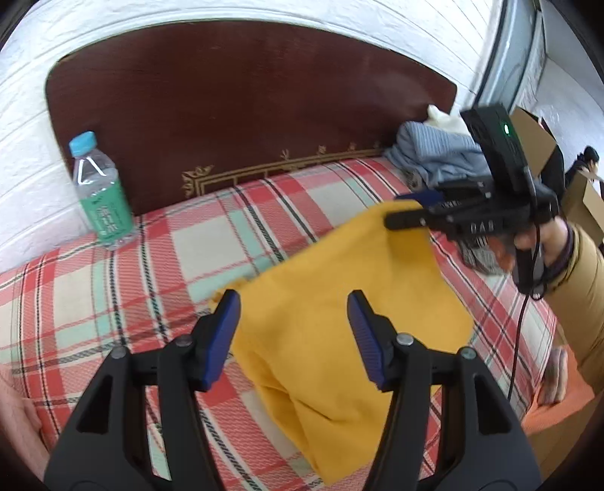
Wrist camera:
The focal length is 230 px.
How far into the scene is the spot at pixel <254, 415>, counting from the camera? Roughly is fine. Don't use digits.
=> fourteen centimetres
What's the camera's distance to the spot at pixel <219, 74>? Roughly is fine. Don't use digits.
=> twenty centimetres
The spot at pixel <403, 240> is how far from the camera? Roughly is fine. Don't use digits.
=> twenty centimetres
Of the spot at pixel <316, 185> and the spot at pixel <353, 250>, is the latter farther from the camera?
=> no
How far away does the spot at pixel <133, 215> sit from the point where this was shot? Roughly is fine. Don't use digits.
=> twenty-five centimetres
